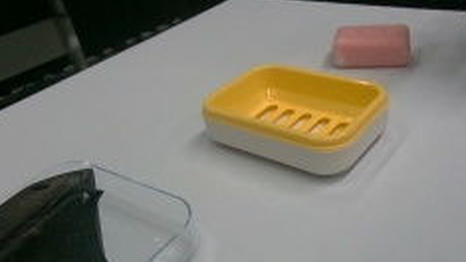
**Question:** Quick one: is the pink soap bar at column 369, row 46 under 2 cm wide? Answer in JSON.
**Answer:** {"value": false}

**Question:** Measure the pink soap bar at column 369, row 46 to the yellow soap dish at column 302, row 118, straight line. Answer in centimetres. Answer in JSON.
**Answer:** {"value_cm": 12.9}

**Question:** For my depth test, please say which of the pink soap bar at column 369, row 46 and the yellow soap dish at column 302, row 118 is the farther object. Answer in JSON.
**Answer:** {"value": "pink soap bar"}

**Question:** how long is the thing, the pink soap bar at column 369, row 46
Answer in centimetres. Answer in JSON.
**Answer:** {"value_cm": 7.4}

